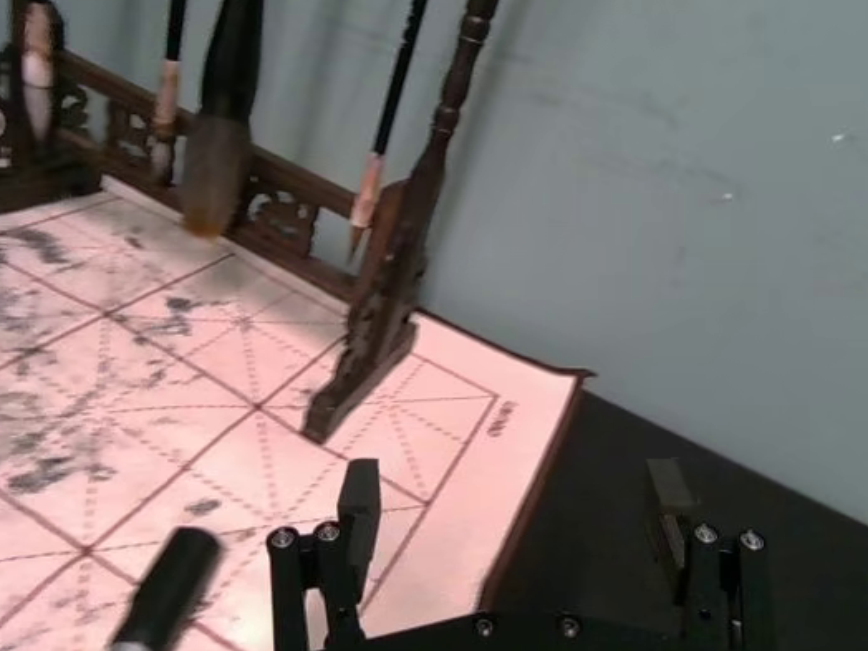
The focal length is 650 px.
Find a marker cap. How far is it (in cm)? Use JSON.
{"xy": [161, 592], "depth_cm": 22.1}
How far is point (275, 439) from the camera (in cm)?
31.3
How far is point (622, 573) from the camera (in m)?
0.308
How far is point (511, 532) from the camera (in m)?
0.307
